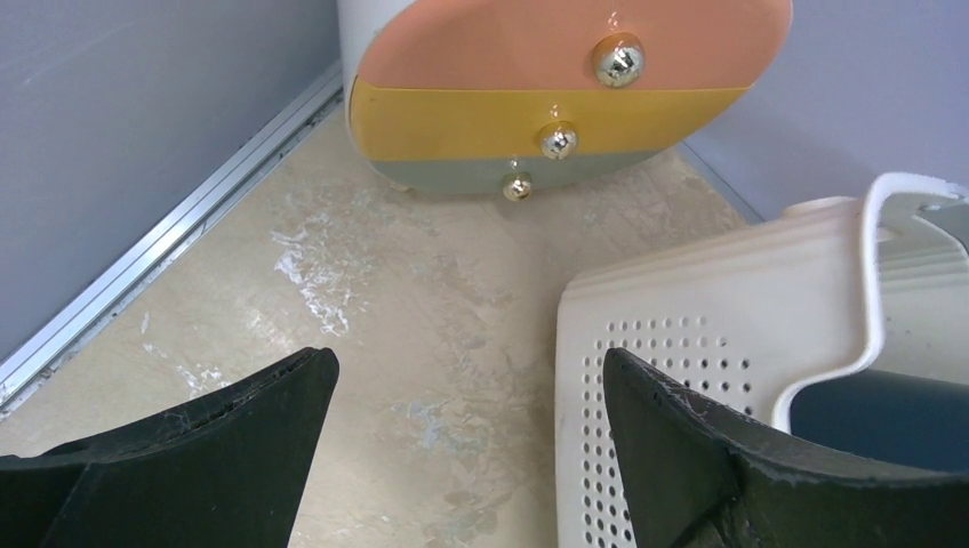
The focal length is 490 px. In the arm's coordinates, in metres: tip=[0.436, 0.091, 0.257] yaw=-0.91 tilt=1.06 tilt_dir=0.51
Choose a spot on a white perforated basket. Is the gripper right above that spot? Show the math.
White perforated basket: pixel (745, 308)
Going straight down, the gripper lands at: (393, 368)
Error right in the picture ≈ 0.136 m
Error up in the picture ≈ 0.026 m
Picture right, in the arm's axes = (cos(yaw), sin(yaw)) = (cos(-0.91), sin(-0.91)) = (0.614, -0.790)
Picture up, in the arm's axes = (-sin(yaw), cos(yaw)) = (0.790, 0.614)
Move = error right · picture right + error up · picture up = 0.136 · (0.614, -0.790) + 0.026 · (0.790, 0.614) = (0.104, -0.091) m
Target = tip + move = (0.436, 0.091) + (0.104, -0.091) = (0.540, 0.000) m
Length of the move = √(0.104² + (-0.091)²) = 0.138 m
Lined up (within 0.02 m)? 0.138 ≥ 0.02, so no
